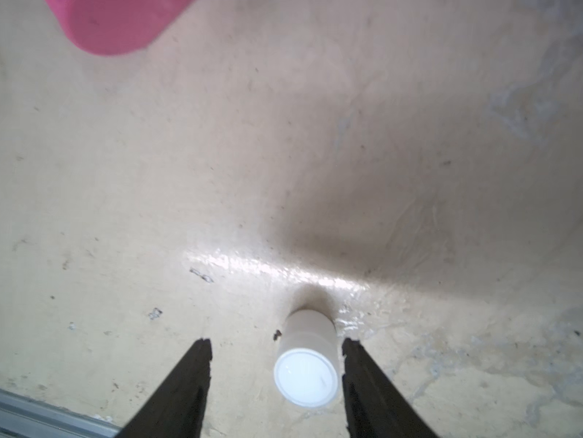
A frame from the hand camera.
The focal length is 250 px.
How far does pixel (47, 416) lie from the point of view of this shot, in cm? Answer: Somewhere near 21.2 cm.
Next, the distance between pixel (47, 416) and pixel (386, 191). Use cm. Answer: The distance is about 34.0 cm.
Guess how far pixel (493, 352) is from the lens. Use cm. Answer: Depth: 14.6 cm.
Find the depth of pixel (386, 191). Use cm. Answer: Pixel (386, 191) sits about 13.6 cm away.
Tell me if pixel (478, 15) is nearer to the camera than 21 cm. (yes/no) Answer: Yes
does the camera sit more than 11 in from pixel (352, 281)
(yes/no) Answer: No
